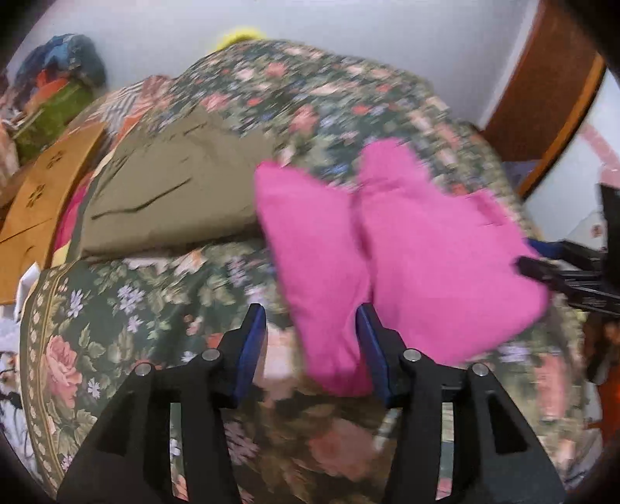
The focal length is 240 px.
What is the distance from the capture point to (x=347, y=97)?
305 mm

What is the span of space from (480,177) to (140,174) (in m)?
0.492

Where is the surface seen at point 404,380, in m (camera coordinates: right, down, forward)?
(0.031, 0.043, 0.067)

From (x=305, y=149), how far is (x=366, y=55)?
1.466 m

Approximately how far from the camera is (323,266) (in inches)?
5.31

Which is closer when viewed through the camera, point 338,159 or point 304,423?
point 304,423

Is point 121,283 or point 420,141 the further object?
point 420,141

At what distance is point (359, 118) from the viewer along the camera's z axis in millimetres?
280

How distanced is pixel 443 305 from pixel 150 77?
40.37 inches

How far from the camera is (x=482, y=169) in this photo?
0.333m

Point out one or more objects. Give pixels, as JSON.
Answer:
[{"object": "cardboard box", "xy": [43, 194]}, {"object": "pants", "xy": [407, 248]}]

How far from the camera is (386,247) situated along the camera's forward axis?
13.5 cm

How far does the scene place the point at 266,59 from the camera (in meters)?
0.415

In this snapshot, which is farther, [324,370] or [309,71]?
[309,71]

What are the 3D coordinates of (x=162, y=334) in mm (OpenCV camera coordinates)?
(-104, 59, 136)

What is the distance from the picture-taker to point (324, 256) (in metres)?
0.139

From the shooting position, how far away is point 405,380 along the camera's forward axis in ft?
0.219

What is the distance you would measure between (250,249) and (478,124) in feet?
8.502
